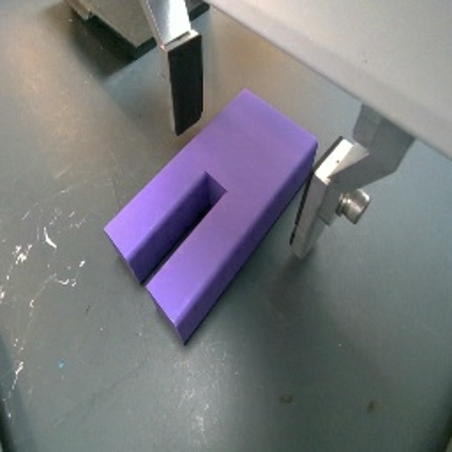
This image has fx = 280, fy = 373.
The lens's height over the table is 12.4 cm.
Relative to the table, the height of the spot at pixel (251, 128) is 2.0 cm.
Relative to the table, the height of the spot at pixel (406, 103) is 8.3 cm.
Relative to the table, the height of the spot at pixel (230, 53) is 0.0 cm.
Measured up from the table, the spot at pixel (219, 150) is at 2.0 cm.
